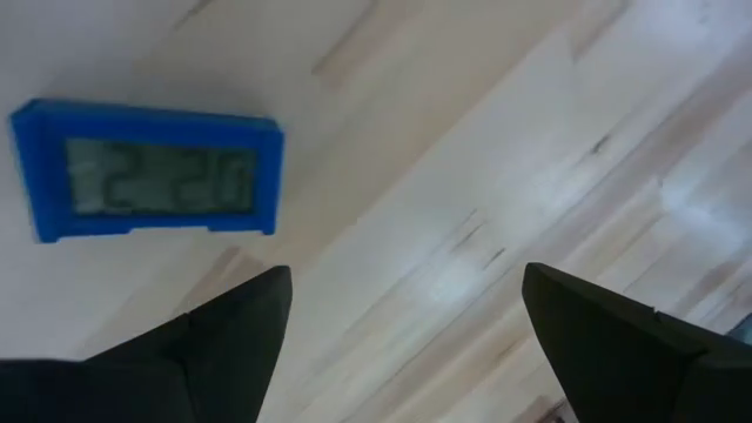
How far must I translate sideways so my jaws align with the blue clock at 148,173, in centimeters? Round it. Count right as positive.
-7

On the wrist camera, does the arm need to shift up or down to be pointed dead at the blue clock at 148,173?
up

